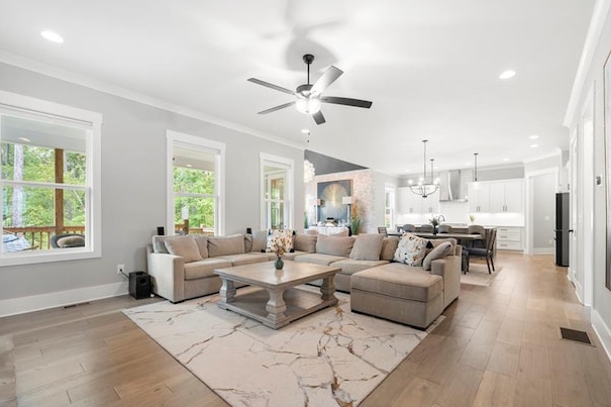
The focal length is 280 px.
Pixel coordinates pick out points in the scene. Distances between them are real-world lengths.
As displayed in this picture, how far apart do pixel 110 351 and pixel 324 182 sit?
10347 millimetres

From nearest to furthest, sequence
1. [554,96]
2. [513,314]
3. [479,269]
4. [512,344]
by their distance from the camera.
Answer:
1. [512,344]
2. [513,314]
3. [554,96]
4. [479,269]

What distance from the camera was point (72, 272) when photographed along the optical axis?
3.64 meters

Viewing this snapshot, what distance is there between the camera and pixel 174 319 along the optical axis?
3086 mm

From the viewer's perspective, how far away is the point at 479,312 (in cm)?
331

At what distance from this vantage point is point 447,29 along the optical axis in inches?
104

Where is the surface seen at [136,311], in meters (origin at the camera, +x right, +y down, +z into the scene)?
(-1.97, 1.27, 3.35)

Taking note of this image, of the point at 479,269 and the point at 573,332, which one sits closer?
the point at 573,332

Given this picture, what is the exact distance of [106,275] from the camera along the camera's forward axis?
3.91 m

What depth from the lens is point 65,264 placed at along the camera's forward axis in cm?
360

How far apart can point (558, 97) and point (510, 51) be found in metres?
1.88

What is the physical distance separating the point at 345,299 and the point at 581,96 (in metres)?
4.06

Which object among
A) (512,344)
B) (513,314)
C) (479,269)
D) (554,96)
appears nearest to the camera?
(512,344)

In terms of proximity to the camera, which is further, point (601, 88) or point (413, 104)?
point (413, 104)

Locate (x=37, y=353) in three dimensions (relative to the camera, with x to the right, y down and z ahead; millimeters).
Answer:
(-2190, 1233, 2350)

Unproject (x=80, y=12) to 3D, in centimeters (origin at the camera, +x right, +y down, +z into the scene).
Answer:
(-197, -167, 254)

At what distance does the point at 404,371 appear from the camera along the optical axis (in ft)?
6.78

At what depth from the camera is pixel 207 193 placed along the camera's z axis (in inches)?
207

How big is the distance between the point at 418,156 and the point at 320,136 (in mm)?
3354

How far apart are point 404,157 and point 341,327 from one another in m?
6.51

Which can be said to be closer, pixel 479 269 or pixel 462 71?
pixel 462 71

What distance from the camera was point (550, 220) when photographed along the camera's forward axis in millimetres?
8462

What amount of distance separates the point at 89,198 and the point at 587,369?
5.43 meters
